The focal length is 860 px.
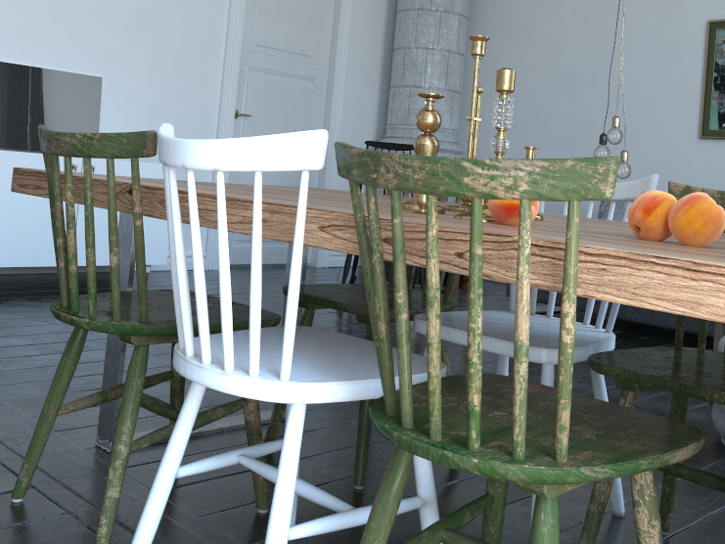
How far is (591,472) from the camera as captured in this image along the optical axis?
3.64 feet

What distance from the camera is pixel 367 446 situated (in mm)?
2254

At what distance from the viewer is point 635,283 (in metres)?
1.00

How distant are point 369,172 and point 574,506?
1378mm

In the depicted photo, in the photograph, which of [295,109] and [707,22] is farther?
[295,109]

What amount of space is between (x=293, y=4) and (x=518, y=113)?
199cm

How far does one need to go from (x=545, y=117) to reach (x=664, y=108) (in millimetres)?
1000

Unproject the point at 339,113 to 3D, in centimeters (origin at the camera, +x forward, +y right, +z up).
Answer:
(684, -19, 127)

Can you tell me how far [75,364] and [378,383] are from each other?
0.84 meters

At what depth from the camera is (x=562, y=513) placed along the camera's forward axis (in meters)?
2.19

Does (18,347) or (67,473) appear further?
(18,347)

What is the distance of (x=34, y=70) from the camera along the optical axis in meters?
5.13

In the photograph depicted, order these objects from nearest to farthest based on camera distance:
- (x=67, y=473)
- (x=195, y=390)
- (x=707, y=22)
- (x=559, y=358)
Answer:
(x=559, y=358)
(x=195, y=390)
(x=67, y=473)
(x=707, y=22)

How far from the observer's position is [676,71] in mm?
5816

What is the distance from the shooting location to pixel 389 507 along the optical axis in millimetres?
1313

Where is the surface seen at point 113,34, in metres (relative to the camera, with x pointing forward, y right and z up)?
(5.44, -1.60, 1.51)

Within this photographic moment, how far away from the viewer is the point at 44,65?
17.0ft

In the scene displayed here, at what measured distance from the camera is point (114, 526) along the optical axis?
6.31 ft

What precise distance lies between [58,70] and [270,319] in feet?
12.8

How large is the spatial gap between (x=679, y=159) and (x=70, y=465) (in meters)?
4.78

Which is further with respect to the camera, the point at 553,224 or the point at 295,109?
the point at 295,109

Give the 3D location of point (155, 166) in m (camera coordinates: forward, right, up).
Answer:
(5.18, -1.24, 0.63)

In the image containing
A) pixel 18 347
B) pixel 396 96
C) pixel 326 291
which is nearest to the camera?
pixel 326 291
